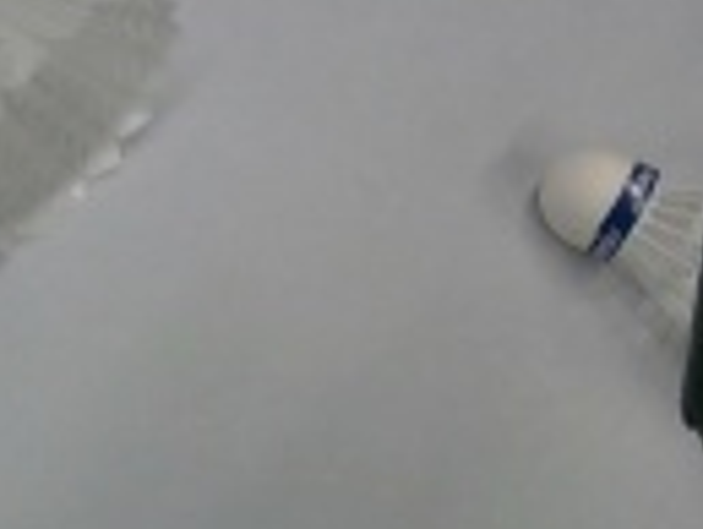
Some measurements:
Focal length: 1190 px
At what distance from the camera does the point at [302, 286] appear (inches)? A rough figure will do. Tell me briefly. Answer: The distance between the lens and the point at [302, 286] is 11 in.
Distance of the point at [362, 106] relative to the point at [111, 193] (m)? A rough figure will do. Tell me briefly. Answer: The point at [362, 106] lies at a distance from the point at [111, 193] of about 0.07 m.
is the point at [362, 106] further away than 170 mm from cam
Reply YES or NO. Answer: YES
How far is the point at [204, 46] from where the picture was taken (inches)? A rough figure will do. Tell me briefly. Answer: The point at [204, 46] sits 11 in from the camera.
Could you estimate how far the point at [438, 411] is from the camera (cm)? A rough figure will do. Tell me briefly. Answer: From the viewpoint of this photo, the point at [438, 411] is 29 cm away.
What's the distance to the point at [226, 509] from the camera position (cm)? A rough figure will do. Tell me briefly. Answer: Measured from the camera, the point at [226, 509] is 26 cm away.
